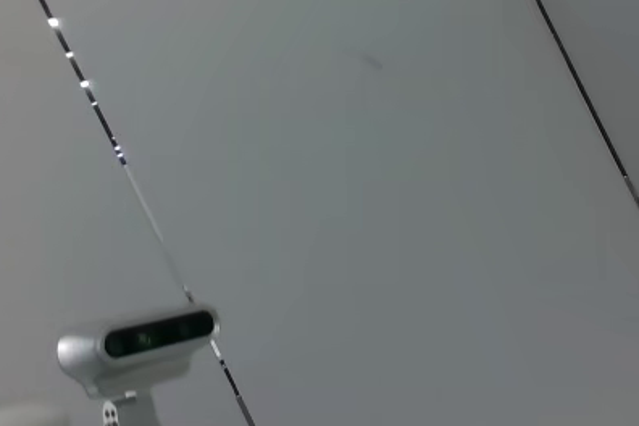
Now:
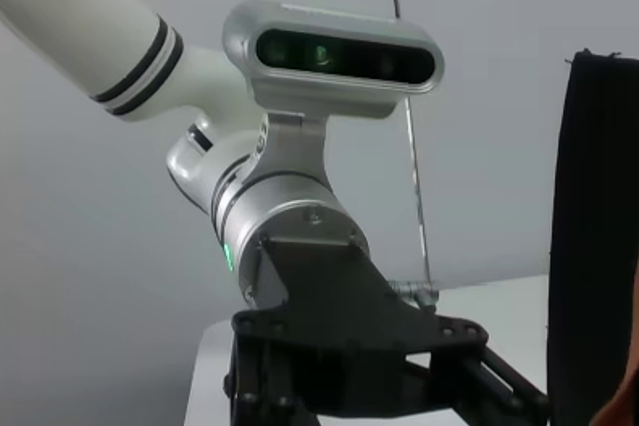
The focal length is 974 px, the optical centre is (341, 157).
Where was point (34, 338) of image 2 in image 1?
out of view
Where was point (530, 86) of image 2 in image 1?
[369, 393]
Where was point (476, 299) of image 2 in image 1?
out of view
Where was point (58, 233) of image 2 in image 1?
out of view
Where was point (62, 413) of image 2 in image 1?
out of view
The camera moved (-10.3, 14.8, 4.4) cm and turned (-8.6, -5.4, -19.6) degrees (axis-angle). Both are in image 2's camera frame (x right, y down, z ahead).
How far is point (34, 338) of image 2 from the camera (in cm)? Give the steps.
Match in image 1: out of view, so can't triangulate
Estimated depth ≈ 80.8 cm
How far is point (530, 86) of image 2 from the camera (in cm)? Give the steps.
Match in image 1: (369, 393)
Lens distortion: small
Corrected for the turn = (369, 393) rotated by (8.6, 5.4, 19.6) degrees = (403, 257)
Disparity in y = 257 - 86 = 171 px
Pixels from centre = 257 - 157 = 100 px
Depth = (focal length * move down - pixels from centre * move ahead) / disparity = (974 * 14.8 - 100 * 4.4) / 171 = (14415.2 - 440) / 171 = 13975.2 / 171 = 81.7 cm
